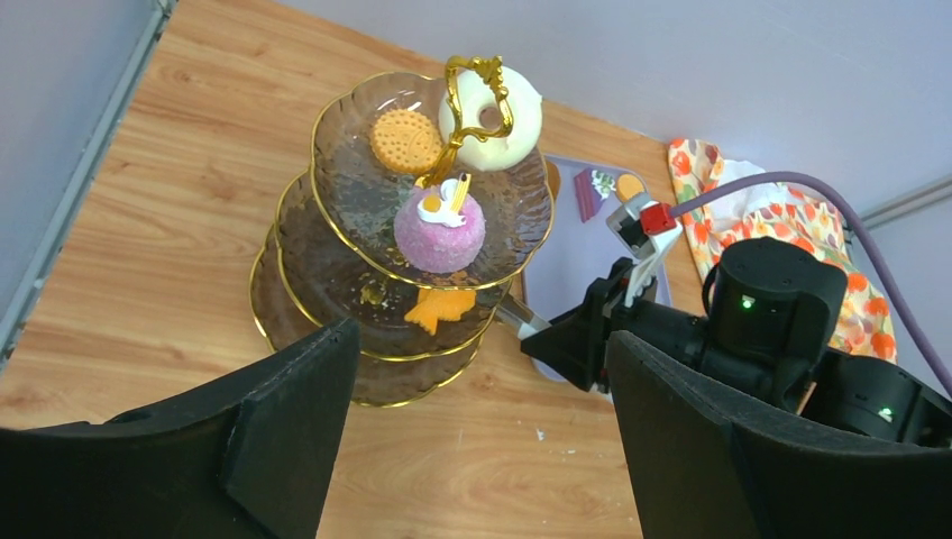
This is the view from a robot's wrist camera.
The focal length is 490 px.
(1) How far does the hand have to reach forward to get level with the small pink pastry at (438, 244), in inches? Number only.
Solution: 4.4
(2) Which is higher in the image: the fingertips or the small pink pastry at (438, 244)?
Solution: The small pink pastry at (438, 244).
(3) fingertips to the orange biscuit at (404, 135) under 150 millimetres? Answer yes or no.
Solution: No.
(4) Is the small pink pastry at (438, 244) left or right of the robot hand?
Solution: left
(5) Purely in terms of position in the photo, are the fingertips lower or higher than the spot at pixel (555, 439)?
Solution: Higher.
